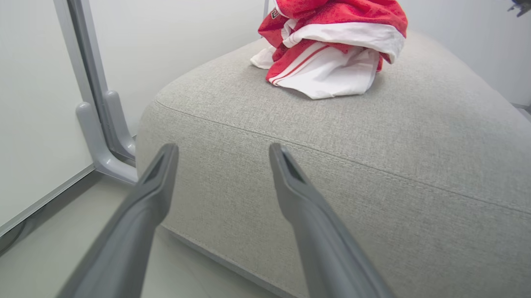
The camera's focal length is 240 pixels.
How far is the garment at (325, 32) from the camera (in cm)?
30.9
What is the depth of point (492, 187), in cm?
19.7
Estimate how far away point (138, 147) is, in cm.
37.8
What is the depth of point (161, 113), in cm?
34.1
